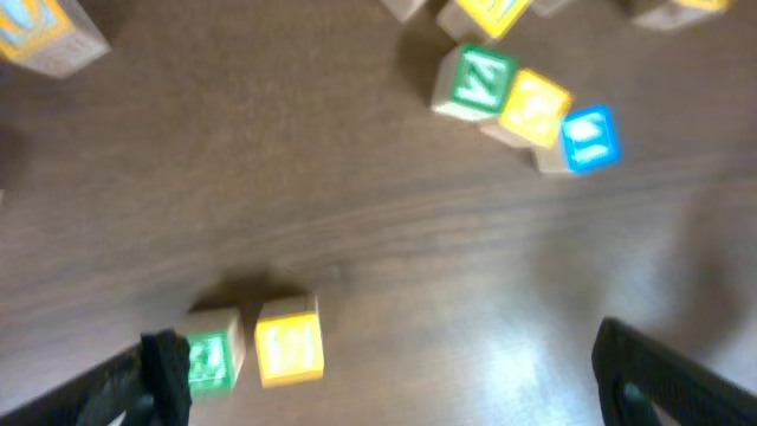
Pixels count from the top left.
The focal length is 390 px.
**Moving forward 30cm along where it's aimed, does the hand stay short of the yellow cube at x=539, y=101? (yes/no)**
No.

**TCP to the plain wooden cube at x=660, y=17, side/vertical/depth components? No need to be exact.**
17cm to the right, then 8cm up, then 18cm forward.

**Would the yellow-faced cube at x=288, y=329 remain out ahead of the end effector after it moves 10cm forward? (yes/no)**
No.

